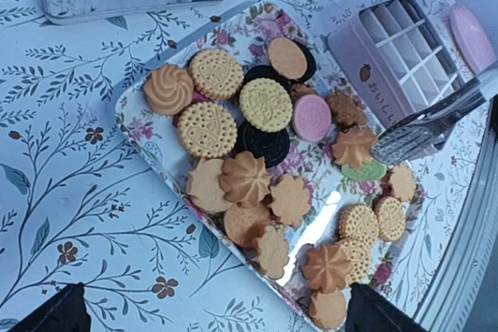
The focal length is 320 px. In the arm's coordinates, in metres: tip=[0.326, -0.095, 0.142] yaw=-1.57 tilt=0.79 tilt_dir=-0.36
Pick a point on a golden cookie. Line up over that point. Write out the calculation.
Golden cookie: pixel (266, 104)
Where the gripper would land: (153, 264)
Gap right in the picture ~ 0.084 m
Gap up in the picture ~ 0.128 m
Picture right, in the arm's axes = (cos(yaw), sin(yaw)) = (cos(-1.57), sin(-1.57)) = (0.001, -1.000)
Picture up, in the arm's axes = (-sin(yaw), cos(yaw)) = (1.000, 0.001)
Move = gap right * picture right + gap up * picture up = 0.084 * (0.001, -1.000) + 0.128 * (1.000, 0.001) = (0.128, -0.084) m
New position = tip + move = (0.326, -0.095) + (0.128, -0.084) = (0.454, -0.179) m
Length of the move = sqrt(0.128**2 + (-0.084)**2) = 0.153 m
Lined up before the move (within 0.02 m)? 0.153 >= 0.02, so no
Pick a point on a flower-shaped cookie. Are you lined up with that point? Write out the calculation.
Flower-shaped cookie: pixel (244, 179)
Where the gripper would land: (153, 264)
Gap right in the picture ~ 0.062 m
Gap up in the picture ~ 0.064 m
Picture right, in the arm's axes = (cos(yaw), sin(yaw)) = (cos(-1.57), sin(-1.57)) = (0.001, -1.000)
Picture up, in the arm's axes = (-sin(yaw), cos(yaw)) = (1.000, 0.001)
Move = gap right * picture right + gap up * picture up = 0.062 * (0.001, -1.000) + 0.064 * (1.000, 0.001) = (0.064, -0.062) m
New position = tip + move = (0.326, -0.095) + (0.064, -0.062) = (0.390, -0.157) m
Length of the move = sqrt(0.064**2 + (-0.062)**2) = 0.089 m
Lined up (within 0.02 m)? 0.089 >= 0.02, so no
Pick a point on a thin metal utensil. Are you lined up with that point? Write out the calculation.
Thin metal utensil: pixel (426, 127)
Where the gripper would land: (153, 264)
Gap right in the picture ~ 0.184 m
Gap up in the picture ~ 0.094 m
Picture right, in the arm's axes = (cos(yaw), sin(yaw)) = (cos(-1.57), sin(-1.57)) = (0.001, -1.000)
Picture up, in the arm's axes = (-sin(yaw), cos(yaw)) = (1.000, 0.001)
Move = gap right * picture right + gap up * picture up = 0.184 * (0.001, -1.000) + 0.094 * (1.000, 0.001) = (0.094, -0.184) m
New position = tip + move = (0.326, -0.095) + (0.094, -0.184) = (0.420, -0.279) m
Length of the move = sqrt(0.094**2 + (-0.184)**2) = 0.207 m
Lined up (within 0.02 m)? 0.207 >= 0.02, so no
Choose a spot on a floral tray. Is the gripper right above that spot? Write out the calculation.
Floral tray: pixel (247, 34)
Where the gripper would land: (153, 264)
Gap right in the picture ~ 0.081 m
Gap up in the picture ~ 0.213 m
Picture right, in the arm's axes = (cos(yaw), sin(yaw)) = (cos(-1.57), sin(-1.57)) = (0.001, -1.000)
Picture up, in the arm's axes = (-sin(yaw), cos(yaw)) = (1.000, 0.001)
Move = gap right * picture right + gap up * picture up = 0.081 * (0.001, -1.000) + 0.213 * (1.000, 0.001) = (0.213, -0.081) m
New position = tip + move = (0.326, -0.095) + (0.213, -0.081) = (0.539, -0.176) m
Length of the move = sqrt(0.213**2 + (-0.081)**2) = 0.228 m
Lined up (within 0.02 m)? 0.228 >= 0.02, so no
